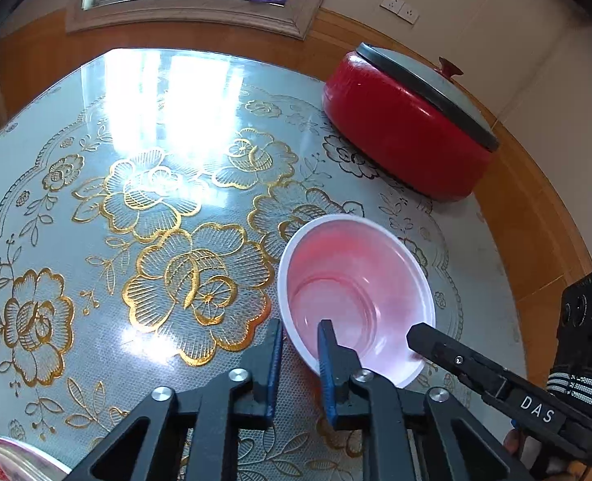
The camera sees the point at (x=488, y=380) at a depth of 3.2 in.
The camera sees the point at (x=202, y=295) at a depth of 6.6 in.
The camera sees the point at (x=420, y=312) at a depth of 6.1 in.
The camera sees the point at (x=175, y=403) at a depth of 2.4 in.
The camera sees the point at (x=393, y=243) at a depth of 6.7 in.
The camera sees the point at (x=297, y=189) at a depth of 10.2 in.
